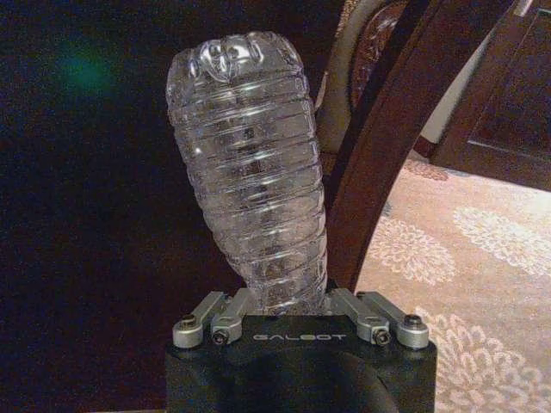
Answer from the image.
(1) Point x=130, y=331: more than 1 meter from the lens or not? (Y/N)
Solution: N.
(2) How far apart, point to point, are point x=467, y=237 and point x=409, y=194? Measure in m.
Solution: Around 0.29 meters.
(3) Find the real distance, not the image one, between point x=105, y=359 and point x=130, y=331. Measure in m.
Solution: Around 0.06 meters.
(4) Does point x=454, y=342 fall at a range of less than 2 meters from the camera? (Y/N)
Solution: Y.
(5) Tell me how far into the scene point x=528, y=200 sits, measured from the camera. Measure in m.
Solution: Around 1.75 meters.
